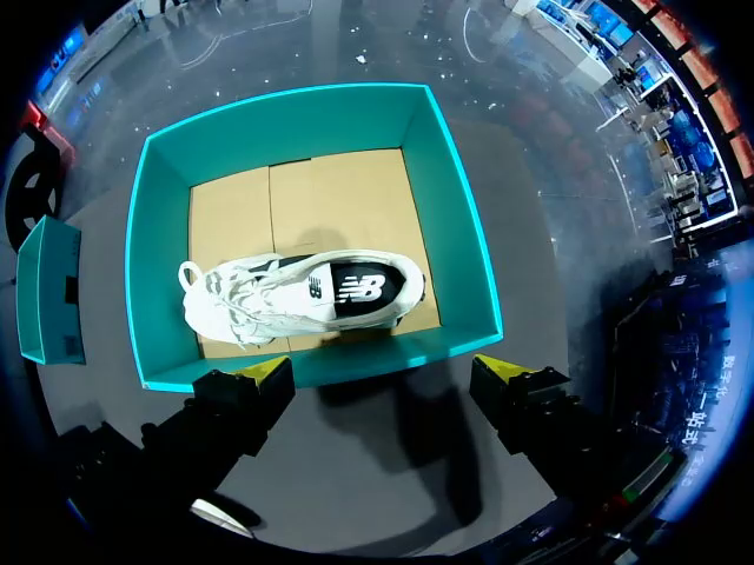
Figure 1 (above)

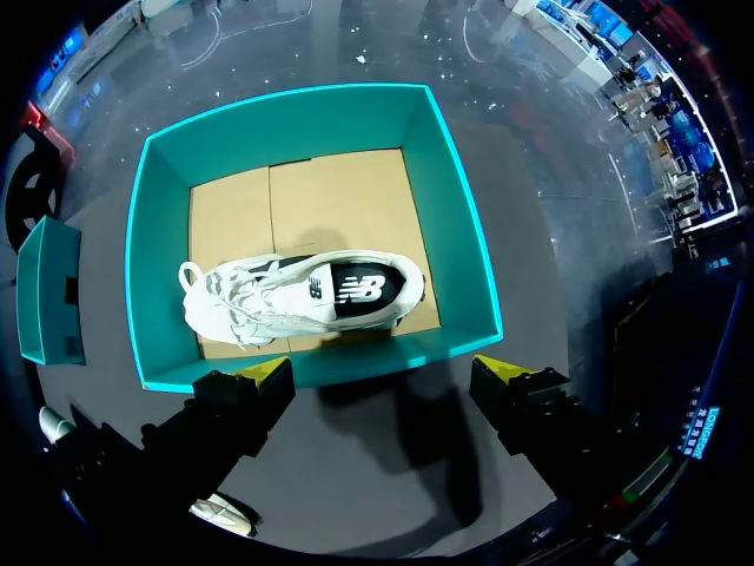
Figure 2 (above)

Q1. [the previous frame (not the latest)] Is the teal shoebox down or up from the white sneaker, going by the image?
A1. up

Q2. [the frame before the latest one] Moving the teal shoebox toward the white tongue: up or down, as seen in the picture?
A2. down

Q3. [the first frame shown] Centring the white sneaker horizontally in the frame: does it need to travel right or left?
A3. right

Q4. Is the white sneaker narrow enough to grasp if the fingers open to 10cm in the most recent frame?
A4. yes

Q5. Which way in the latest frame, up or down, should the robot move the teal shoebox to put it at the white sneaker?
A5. down

